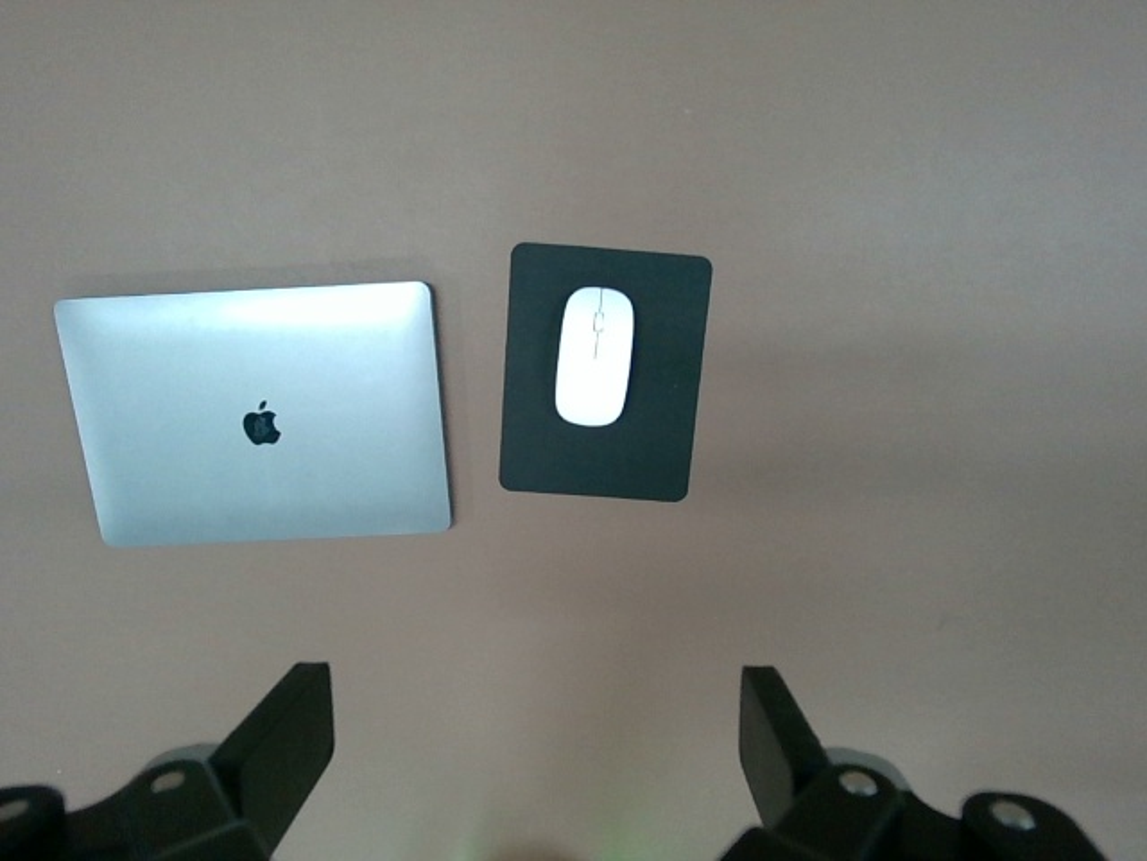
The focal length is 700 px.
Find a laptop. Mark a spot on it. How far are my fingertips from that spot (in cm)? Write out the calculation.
Where the fingertips would meet: at (535, 701), depth ≈ 16.4 cm
Laptop: at (244, 413), depth ≈ 58.0 cm
Forward = object depth - fingertip depth = 58.0 - 16.4 = 41.6 cm
Right of the fingertips ≈ -27.0 cm
Down from the fingertips ≈ -8.3 cm
Total distance = √(forward² + right² + down²) = √(41.6² + (-27.0)² + (-8.3)²) = 50.3 cm
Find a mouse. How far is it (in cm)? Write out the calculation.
Position in the image: (595, 348)
Edge pixels: (588, 426), (600, 287)
Size in pixels = √((600 - 588)² + (426 - 287)²) = 140 px
True size ≈ 11.3 cm
Distance = focal length × true size / size in pixels = 700 × 11.3 / 140 = 56.5 cm
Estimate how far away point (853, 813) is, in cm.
9.8
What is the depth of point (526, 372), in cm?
58.4
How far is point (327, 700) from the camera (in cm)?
15.2
